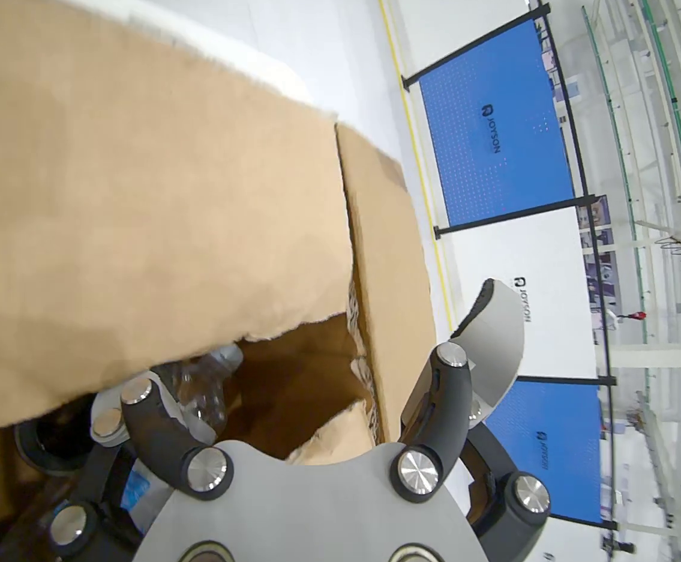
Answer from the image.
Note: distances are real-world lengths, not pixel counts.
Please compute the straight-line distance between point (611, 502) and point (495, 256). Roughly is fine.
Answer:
8 ft
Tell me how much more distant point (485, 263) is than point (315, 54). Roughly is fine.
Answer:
4 ft
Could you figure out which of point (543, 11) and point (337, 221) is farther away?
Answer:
point (543, 11)
